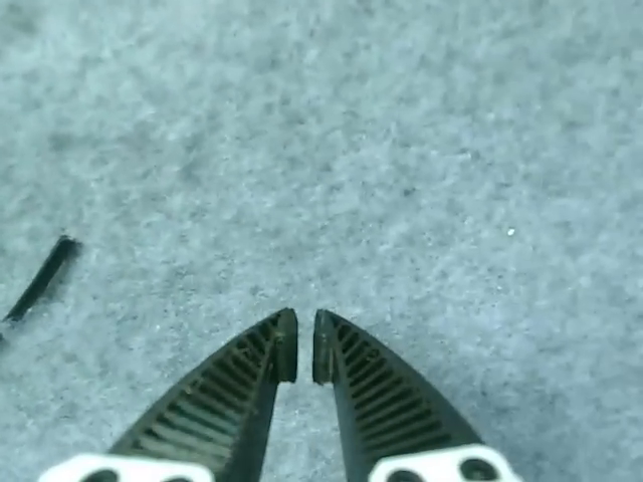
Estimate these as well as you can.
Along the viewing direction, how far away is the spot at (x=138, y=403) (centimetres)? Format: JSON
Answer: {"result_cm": 15.7}
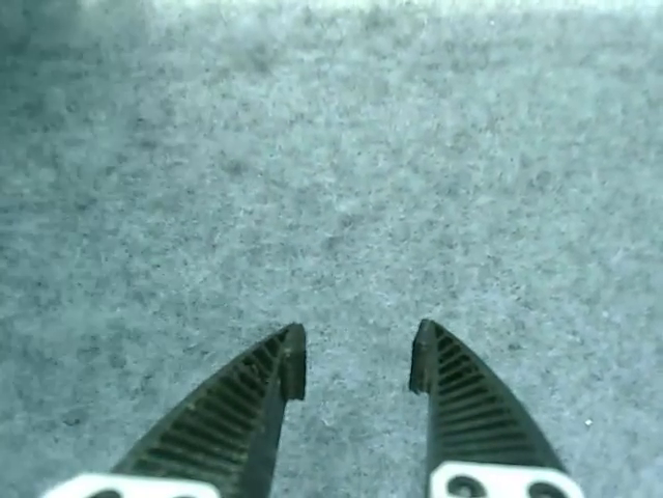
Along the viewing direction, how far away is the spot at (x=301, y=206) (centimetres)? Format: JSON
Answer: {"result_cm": 14.9}
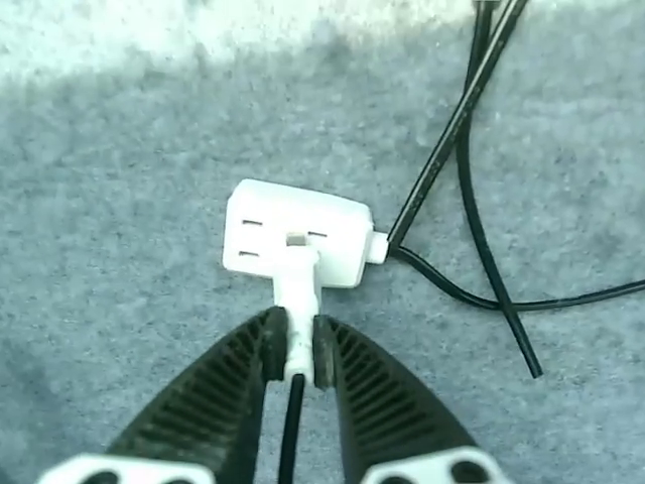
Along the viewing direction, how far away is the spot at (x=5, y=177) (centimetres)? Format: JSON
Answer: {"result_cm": 16.7}
